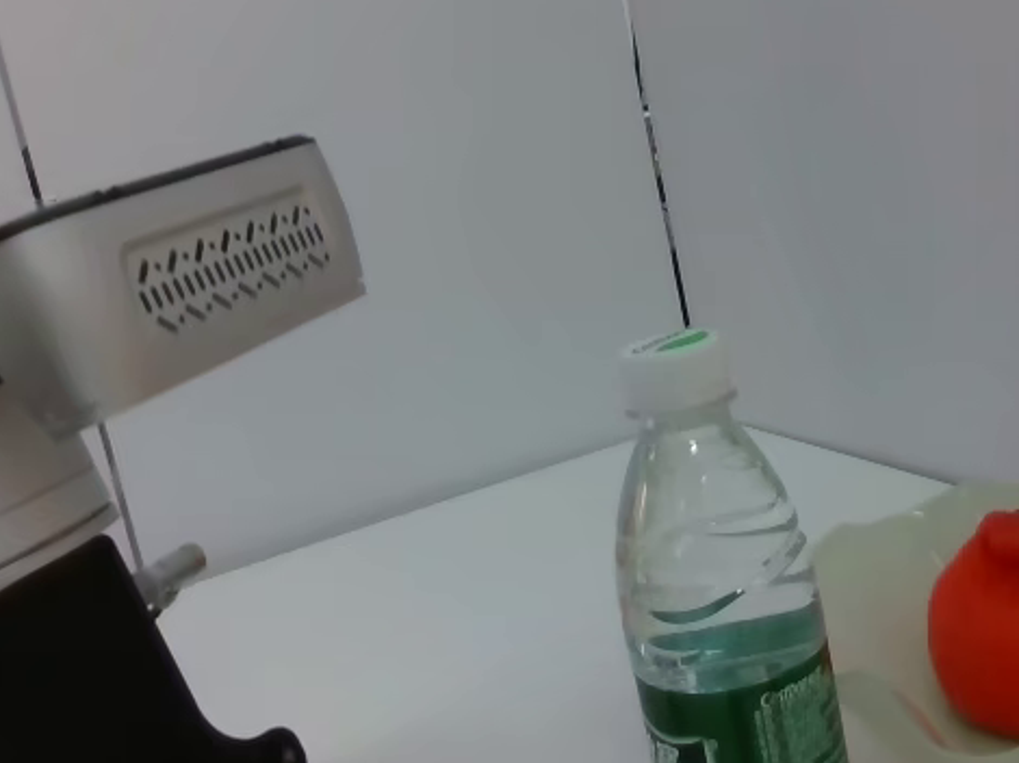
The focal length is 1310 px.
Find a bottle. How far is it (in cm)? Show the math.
Position in the image: (714, 577)
Endpoints: (622, 605), (809, 568)
Span in pixels = √((809 - 622)² + (605 - 568)²) = 191 px
Actual span ≈ 5.6 cm
Distance from the camera = focal length × actual span / span in pixels = 1310 × 5.6 / 191 = 38.4 cm
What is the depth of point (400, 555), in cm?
80.3
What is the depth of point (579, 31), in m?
0.915
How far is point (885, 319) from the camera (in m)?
0.754
